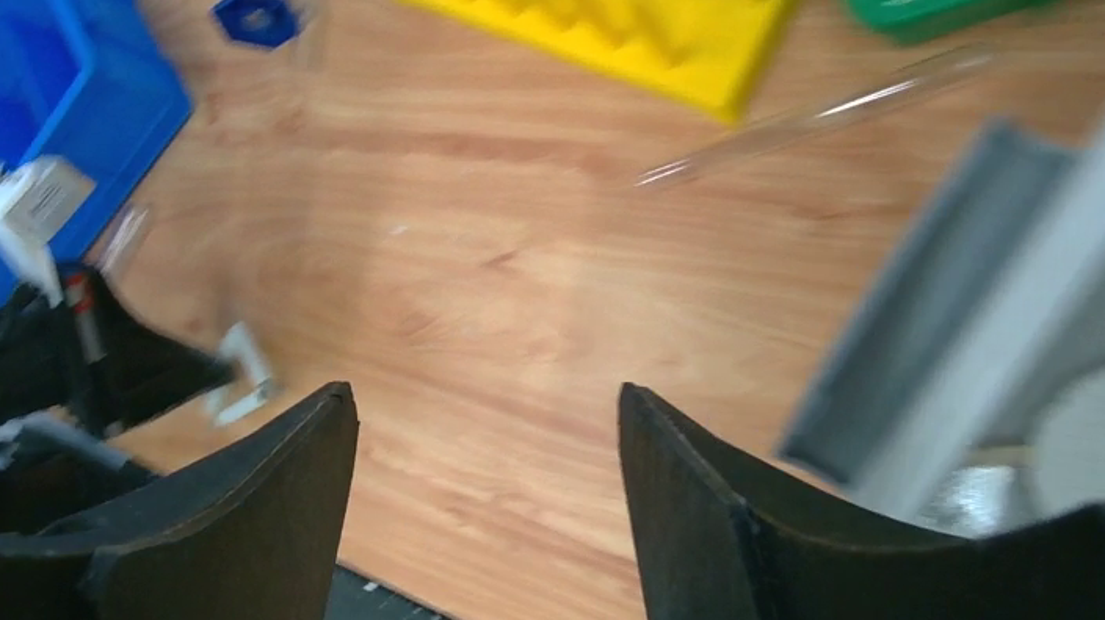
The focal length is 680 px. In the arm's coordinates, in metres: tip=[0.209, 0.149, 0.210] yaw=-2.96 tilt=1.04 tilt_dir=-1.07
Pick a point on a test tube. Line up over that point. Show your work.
Test tube: at (950, 68)
Going straight down, the gripper lands at: (681, 380)
Offset right in the image ≈ 0.116 m
Offset up in the image ≈ 0.129 m
Image right, in the arm's axes = (cos(yaw), sin(yaw)) = (cos(-2.96), sin(-2.96)) = (-0.984, -0.181)
Image up, in the arm's axes = (-sin(yaw), cos(yaw)) = (0.181, -0.984)
Move = offset right × image right + offset up × image up = 0.116 × (-0.984, -0.181) + 0.129 × (0.181, -0.984) = (-0.091, -0.148) m
New position = tip + move = (0.209, 0.149) + (-0.091, -0.148) = (0.118, 0.001) m
Length of the move = √((-0.091)² + (-0.148)²) = 0.174 m
Lined up already (within 0.02 m)? 0.174 ≥ 0.02, so no
